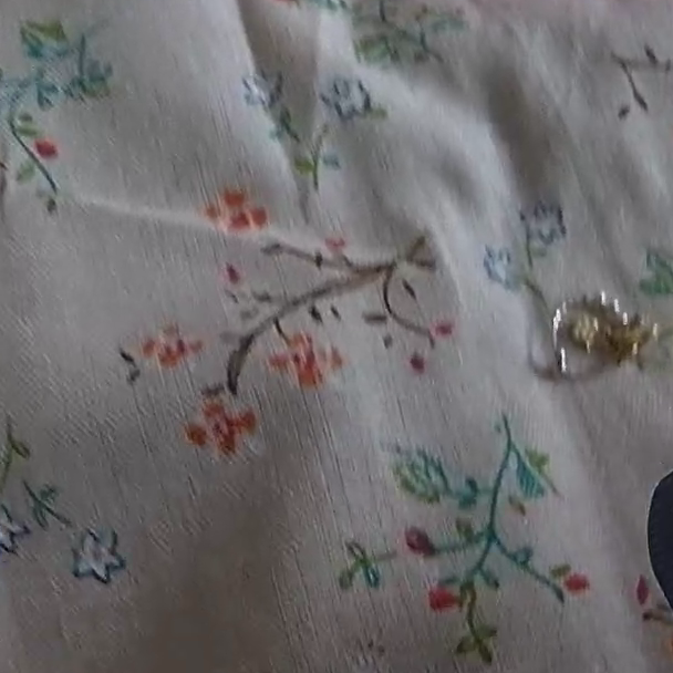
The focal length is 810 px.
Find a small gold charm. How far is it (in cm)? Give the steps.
Location: (594, 327)
Edges: (594, 294), (610, 366)
Apparent size = √((610 - 594)² + (366 - 294)²) = 74 px
Real size ≈ 1.5 cm
Distance = focal length × real size / apparent size = 810 × 1.5 / 74 = 16.4 cm
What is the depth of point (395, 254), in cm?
15.4
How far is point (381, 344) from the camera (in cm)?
14.6
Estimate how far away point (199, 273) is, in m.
0.150
